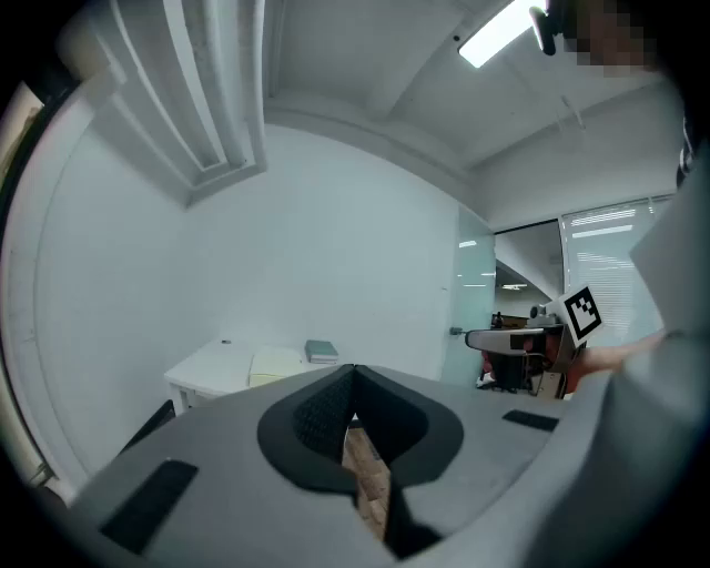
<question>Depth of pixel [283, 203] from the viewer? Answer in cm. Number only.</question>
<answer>111</answer>
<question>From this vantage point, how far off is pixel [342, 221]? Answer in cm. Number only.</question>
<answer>126</answer>
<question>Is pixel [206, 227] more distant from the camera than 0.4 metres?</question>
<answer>yes</answer>
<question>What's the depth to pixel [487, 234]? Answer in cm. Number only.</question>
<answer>182</answer>
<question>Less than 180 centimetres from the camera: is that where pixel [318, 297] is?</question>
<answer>yes</answer>
